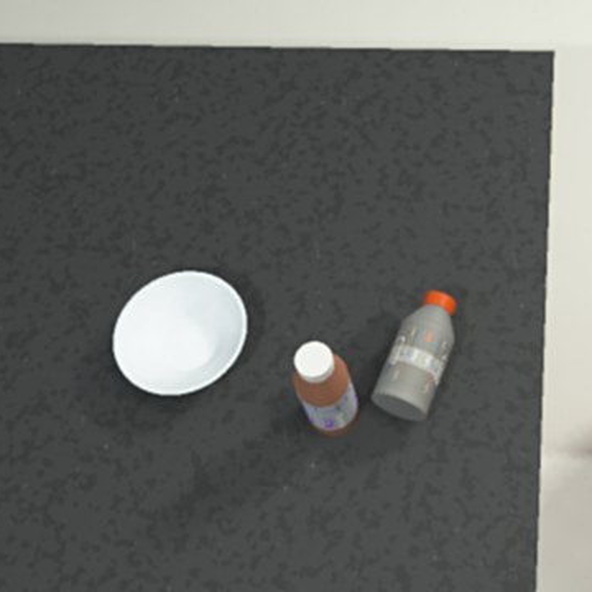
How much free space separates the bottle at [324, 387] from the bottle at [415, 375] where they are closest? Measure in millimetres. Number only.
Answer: 14
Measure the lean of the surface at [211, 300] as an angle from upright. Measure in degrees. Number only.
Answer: 49
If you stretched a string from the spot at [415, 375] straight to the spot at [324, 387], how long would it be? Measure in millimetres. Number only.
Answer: 91
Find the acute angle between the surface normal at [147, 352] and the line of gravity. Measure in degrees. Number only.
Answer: 39
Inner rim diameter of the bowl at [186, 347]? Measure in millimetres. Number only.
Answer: 123
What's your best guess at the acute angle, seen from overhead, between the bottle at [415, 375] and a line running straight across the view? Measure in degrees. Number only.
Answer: 66
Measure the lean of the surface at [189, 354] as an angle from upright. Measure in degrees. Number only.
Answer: 90
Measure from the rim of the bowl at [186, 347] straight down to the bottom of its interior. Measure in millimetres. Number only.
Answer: 31
